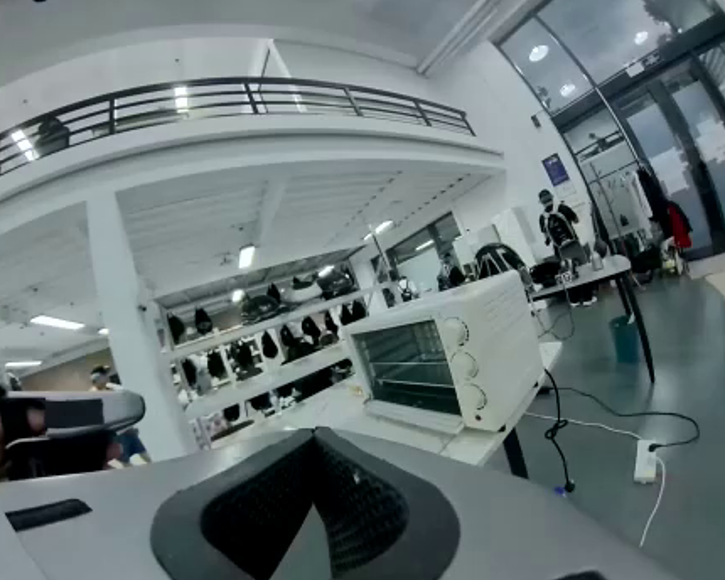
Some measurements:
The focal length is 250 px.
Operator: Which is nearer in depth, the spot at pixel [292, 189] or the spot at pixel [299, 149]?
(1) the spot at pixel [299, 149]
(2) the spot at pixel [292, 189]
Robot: (1)
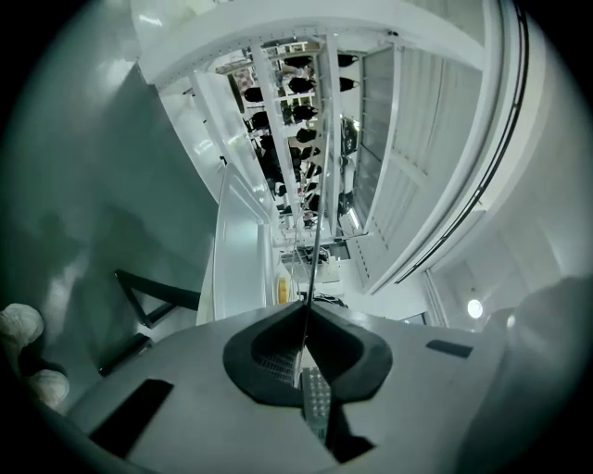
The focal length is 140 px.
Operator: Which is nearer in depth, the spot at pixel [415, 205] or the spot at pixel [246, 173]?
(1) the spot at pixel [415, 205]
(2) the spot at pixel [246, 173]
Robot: (2)
